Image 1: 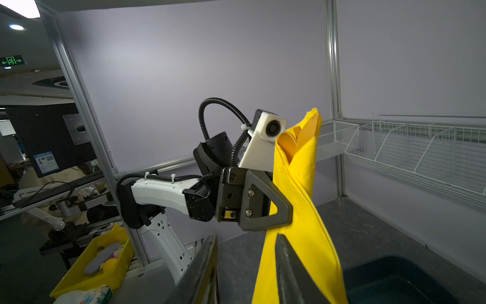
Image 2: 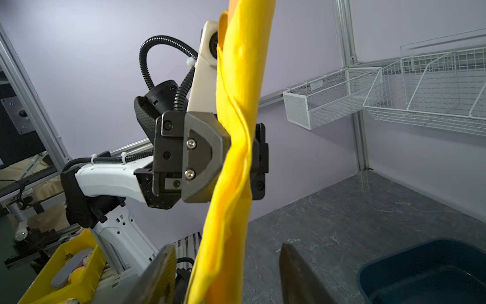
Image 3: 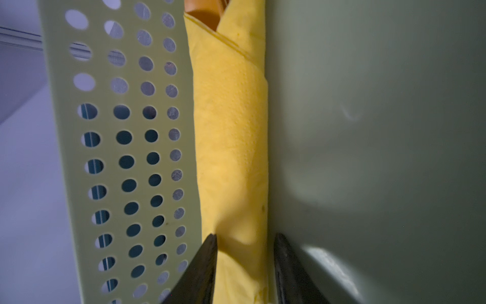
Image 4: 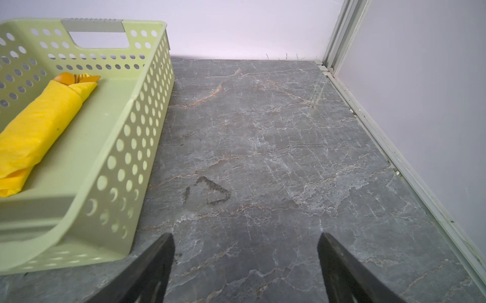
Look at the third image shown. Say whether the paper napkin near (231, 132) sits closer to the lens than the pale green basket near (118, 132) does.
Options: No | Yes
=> Yes
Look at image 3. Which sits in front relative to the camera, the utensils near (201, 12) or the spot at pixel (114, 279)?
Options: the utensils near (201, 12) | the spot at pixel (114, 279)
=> the utensils near (201, 12)
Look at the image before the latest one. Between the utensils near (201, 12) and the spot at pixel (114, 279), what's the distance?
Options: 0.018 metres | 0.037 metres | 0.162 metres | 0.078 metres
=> 0.162 metres
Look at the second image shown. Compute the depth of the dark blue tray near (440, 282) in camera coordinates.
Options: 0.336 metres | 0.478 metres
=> 0.478 metres
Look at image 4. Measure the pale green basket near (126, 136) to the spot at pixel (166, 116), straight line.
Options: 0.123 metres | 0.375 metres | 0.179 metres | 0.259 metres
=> 0.123 metres
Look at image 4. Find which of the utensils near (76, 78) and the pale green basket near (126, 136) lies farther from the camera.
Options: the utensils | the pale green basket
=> the utensils
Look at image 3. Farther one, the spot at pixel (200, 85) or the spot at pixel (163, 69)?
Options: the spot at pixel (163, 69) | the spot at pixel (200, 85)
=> the spot at pixel (163, 69)
